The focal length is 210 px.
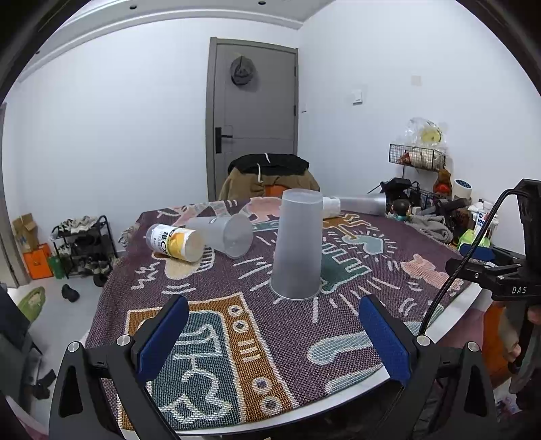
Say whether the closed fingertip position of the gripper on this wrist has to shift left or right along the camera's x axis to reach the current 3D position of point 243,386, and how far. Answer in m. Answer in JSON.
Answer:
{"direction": "left", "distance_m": 0.029}

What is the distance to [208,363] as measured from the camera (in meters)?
0.190

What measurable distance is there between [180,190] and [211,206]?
1272 mm

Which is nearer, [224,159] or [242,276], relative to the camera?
[242,276]

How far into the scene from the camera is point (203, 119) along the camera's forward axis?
1.515 metres

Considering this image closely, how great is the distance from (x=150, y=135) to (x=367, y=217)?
1719 millimetres

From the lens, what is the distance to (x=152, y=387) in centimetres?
14.7

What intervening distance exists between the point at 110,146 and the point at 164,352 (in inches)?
77.16

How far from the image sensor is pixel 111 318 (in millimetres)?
208

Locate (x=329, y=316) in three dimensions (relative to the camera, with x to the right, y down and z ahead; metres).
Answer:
(0.078, 0.113, 0.265)

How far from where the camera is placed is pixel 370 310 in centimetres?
9.6

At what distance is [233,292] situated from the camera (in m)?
0.310

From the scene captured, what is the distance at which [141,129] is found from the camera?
1330 millimetres

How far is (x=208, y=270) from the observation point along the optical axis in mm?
362

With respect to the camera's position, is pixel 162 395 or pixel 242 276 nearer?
pixel 162 395

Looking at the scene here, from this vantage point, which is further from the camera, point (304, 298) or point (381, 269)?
point (381, 269)

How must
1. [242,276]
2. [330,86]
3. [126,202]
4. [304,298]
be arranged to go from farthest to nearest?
[126,202]
[330,86]
[242,276]
[304,298]

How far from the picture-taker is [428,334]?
0.210 meters

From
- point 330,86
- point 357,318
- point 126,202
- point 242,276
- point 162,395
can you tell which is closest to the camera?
point 162,395

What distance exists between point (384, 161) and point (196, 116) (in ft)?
4.890

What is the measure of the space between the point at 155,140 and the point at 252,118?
874mm

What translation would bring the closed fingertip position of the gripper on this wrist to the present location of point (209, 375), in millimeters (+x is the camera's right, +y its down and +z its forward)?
(-66, 113, 45)

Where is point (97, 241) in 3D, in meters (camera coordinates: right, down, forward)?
(-1.530, 0.057, 1.337)

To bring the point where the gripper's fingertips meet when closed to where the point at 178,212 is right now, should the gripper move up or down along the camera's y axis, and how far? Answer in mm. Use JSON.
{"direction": "up", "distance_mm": 104}

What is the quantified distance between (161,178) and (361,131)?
1.609m

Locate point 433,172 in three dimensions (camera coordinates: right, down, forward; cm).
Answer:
(77.0, -30.2, 74.5)

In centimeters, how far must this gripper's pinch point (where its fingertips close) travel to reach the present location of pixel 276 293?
18.7
